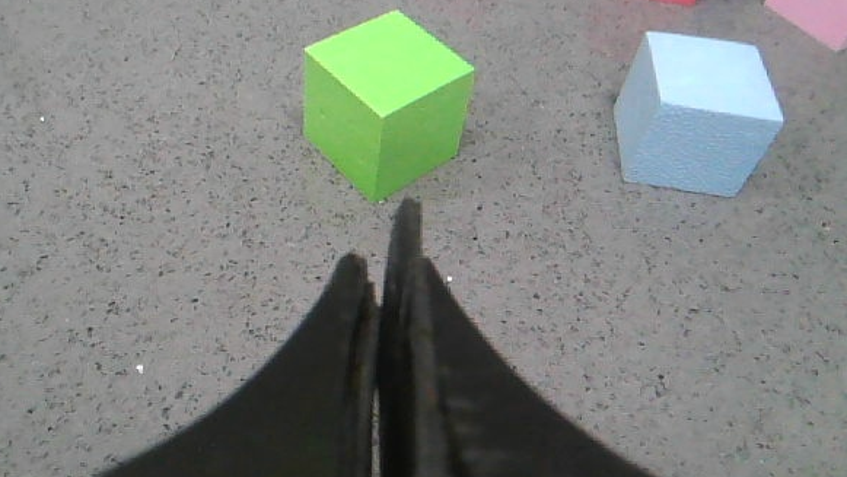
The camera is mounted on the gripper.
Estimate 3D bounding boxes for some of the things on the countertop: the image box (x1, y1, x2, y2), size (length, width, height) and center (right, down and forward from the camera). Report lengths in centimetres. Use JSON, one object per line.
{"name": "green cube", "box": [303, 10, 474, 200], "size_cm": [6.1, 6.0, 6.2], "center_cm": [-2.0, -6.3, 35.6]}

